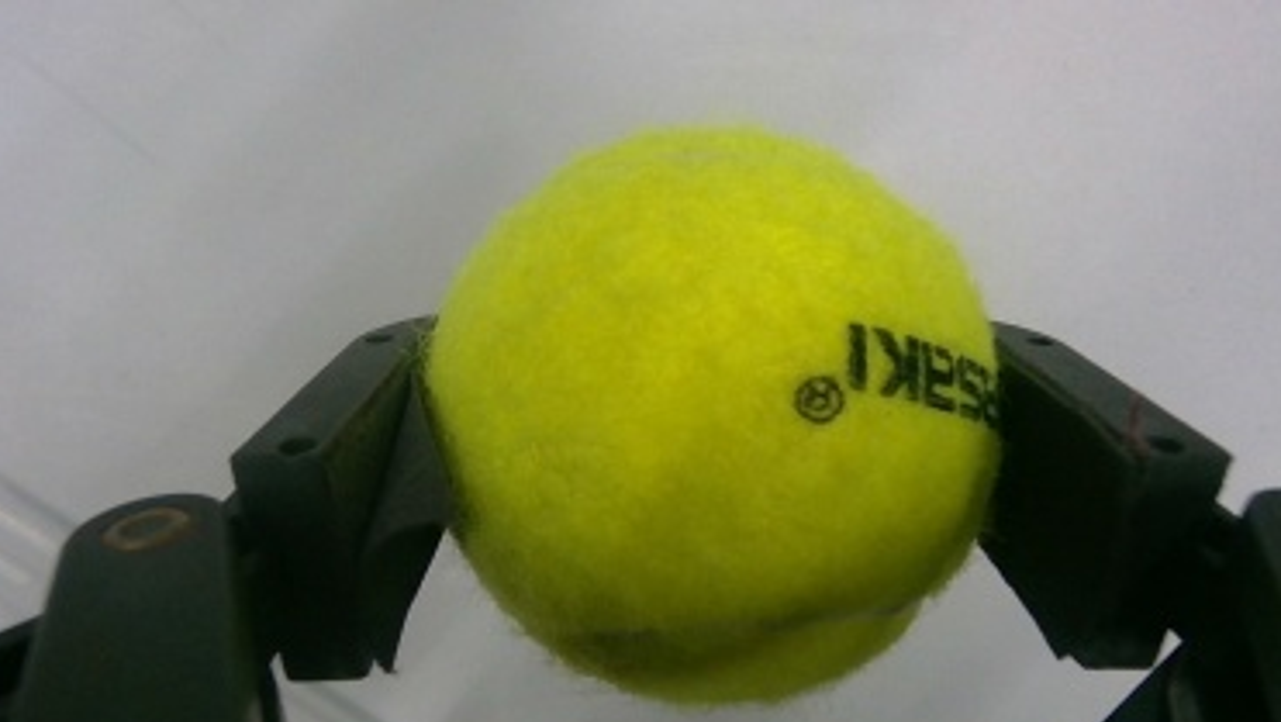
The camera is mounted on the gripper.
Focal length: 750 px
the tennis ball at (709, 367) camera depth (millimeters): 77
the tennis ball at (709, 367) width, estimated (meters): 0.066
